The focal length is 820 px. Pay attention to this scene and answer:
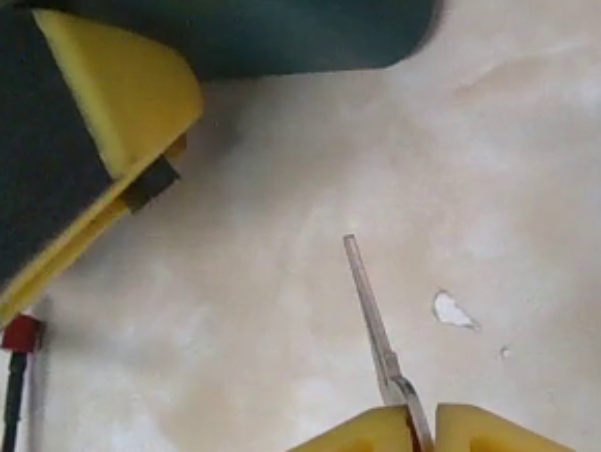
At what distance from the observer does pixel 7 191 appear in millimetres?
149

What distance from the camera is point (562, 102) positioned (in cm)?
14.7

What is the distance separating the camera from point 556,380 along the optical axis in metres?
0.141

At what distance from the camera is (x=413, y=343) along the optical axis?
0.540 feet

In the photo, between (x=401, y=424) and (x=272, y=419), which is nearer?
(x=401, y=424)

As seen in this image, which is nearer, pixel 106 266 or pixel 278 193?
pixel 278 193

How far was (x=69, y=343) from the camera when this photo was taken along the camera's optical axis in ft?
0.840

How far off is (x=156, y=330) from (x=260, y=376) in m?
0.043

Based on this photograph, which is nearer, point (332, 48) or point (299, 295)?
point (332, 48)

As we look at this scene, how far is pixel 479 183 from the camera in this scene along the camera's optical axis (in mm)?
158

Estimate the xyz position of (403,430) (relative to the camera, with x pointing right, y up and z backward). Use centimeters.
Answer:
(1.1, -2.1, -8.5)

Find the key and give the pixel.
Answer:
(376, 324)

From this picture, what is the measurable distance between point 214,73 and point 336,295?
0.208 feet

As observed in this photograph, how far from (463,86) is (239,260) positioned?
0.074 metres

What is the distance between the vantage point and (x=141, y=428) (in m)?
0.224

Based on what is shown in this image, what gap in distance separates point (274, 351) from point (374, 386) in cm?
3.1

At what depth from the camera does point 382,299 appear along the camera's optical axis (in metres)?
0.172

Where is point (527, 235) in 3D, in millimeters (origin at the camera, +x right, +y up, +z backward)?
(42, -2, -149)
